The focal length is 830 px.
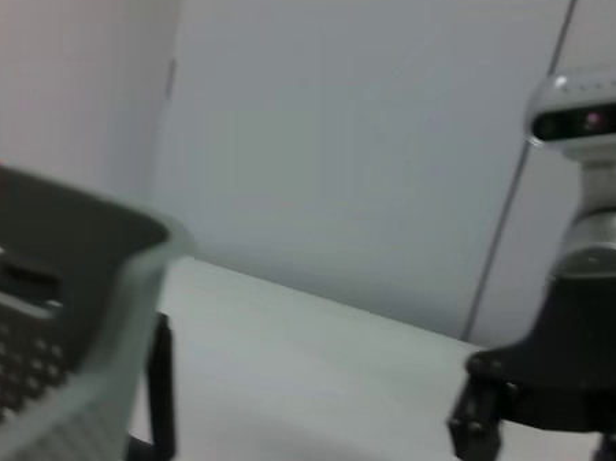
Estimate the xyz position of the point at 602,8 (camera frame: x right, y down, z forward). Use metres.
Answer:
(0.275, -0.207, 0.812)

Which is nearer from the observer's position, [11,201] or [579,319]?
[11,201]

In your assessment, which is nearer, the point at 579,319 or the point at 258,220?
the point at 579,319

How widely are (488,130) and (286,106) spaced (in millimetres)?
209

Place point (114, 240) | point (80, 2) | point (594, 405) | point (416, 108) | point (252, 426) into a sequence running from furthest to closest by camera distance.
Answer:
point (416, 108)
point (80, 2)
point (252, 426)
point (594, 405)
point (114, 240)

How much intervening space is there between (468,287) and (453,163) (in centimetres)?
13.3

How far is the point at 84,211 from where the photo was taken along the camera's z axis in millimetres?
350

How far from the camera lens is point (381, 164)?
88.1cm

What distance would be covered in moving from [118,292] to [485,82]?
640 millimetres

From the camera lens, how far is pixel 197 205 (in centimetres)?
94.0

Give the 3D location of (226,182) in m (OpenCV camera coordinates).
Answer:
(-0.091, -0.053, 0.927)

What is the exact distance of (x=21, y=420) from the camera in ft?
0.761

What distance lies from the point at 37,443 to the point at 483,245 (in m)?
0.683

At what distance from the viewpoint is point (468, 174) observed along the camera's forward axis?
0.865 metres

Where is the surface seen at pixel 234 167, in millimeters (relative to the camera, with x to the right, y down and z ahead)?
(-81, -70, 921)

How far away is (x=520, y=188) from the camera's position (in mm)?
859

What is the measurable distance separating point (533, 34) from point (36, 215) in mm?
600

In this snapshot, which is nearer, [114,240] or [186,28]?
[114,240]

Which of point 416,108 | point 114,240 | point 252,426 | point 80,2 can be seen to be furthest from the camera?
point 416,108

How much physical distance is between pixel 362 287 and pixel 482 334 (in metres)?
0.137

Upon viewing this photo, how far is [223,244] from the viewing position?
943mm

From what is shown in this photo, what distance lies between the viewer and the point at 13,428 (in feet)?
0.745

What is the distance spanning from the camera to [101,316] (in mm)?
355
